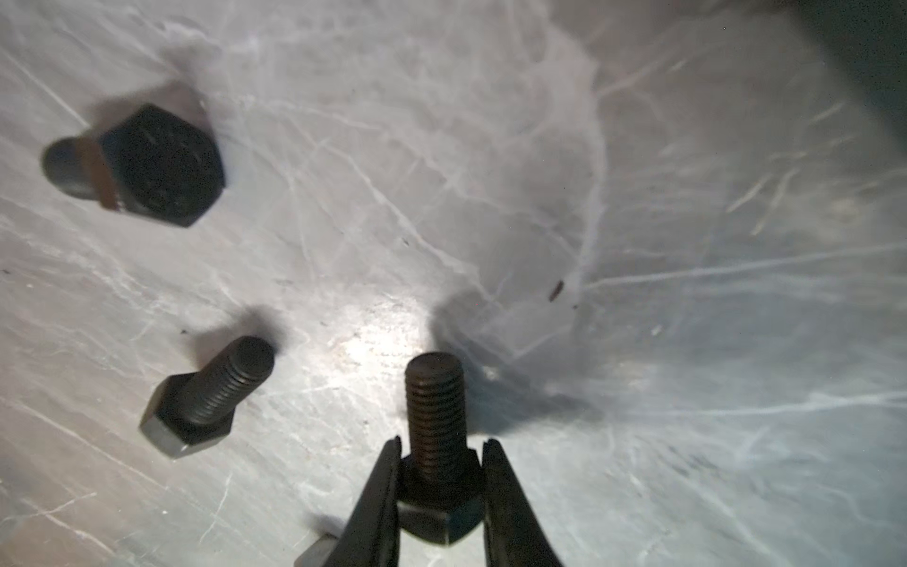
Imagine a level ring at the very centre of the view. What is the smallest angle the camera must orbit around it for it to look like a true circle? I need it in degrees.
26
